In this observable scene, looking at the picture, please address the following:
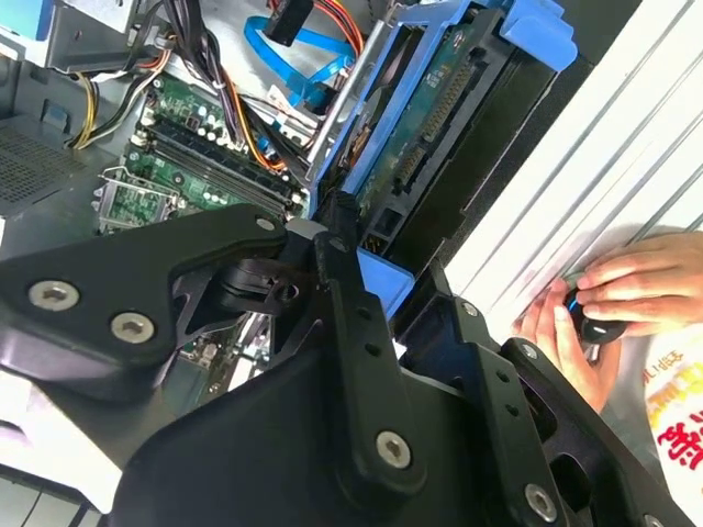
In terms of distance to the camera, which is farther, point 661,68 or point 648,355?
point 648,355

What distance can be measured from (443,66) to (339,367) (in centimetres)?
8.9

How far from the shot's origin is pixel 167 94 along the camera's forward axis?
1.224 feet

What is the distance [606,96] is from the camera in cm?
38.2

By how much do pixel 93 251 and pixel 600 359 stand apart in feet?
1.689

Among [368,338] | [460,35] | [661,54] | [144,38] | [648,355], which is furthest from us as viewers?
[648,355]

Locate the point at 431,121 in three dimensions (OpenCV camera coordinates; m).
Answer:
(0.021, -0.037, 0.114)

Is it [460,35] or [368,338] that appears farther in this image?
[460,35]

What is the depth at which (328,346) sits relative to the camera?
81 millimetres

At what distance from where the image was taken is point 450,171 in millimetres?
118

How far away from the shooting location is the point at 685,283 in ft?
1.266

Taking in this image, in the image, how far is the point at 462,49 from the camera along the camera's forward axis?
111 millimetres

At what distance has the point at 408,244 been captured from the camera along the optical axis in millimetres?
129

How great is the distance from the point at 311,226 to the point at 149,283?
0.060 metres

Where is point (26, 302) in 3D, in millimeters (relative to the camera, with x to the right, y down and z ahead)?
(-45, 6, 60)

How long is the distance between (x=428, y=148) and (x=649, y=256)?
0.386 meters

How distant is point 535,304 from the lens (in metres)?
0.469

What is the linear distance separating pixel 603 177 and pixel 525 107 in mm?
369

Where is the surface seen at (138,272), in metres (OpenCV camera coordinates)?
(-0.037, 0.002, 0.075)

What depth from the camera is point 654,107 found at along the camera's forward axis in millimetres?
385

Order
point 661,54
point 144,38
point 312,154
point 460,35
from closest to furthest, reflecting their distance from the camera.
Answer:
point 460,35 → point 312,154 → point 144,38 → point 661,54

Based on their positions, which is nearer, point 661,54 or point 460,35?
point 460,35

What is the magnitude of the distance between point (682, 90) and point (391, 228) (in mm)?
401
